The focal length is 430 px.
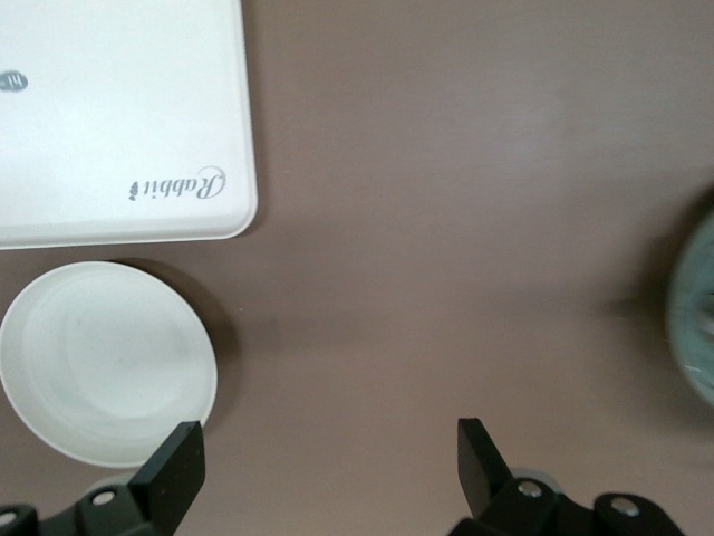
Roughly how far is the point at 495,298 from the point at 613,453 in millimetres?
205

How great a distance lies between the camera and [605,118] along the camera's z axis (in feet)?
1.199

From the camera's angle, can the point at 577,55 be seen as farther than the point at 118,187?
No

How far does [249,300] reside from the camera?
404 millimetres

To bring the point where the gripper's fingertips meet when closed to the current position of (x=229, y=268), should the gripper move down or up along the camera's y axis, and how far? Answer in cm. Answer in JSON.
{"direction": "up", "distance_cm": 6.1}

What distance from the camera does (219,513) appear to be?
451mm

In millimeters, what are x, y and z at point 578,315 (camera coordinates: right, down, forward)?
(204, 43, 401)

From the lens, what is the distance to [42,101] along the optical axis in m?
0.367

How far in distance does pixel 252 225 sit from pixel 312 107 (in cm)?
11.5

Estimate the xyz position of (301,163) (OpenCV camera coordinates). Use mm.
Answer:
(-51, -93, 378)

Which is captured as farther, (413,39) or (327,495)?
(327,495)

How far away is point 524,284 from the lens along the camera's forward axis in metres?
0.396

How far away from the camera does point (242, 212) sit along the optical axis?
1.258 feet

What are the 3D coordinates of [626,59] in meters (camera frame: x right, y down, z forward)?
(0.222, -0.175, 0.356)

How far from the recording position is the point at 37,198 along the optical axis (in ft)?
1.262

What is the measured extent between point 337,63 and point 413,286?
0.204 metres

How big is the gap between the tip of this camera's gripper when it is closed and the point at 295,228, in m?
0.250

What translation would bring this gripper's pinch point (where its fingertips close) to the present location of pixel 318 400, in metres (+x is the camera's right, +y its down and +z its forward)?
(-0.030, 0.068, 0.259)

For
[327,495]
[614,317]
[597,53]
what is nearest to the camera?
[597,53]

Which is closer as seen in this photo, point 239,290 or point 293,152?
point 293,152

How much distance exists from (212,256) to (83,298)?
0.130 metres

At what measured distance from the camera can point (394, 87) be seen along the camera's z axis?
0.364 metres

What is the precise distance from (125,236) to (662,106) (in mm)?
481

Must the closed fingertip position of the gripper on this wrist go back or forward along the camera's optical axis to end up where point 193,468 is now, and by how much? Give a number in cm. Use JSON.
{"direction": "back", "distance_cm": 2.4}

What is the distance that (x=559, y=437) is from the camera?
0.426m

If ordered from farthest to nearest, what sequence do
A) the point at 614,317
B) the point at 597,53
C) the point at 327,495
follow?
1. the point at 327,495
2. the point at 614,317
3. the point at 597,53

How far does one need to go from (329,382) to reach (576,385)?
0.783 ft
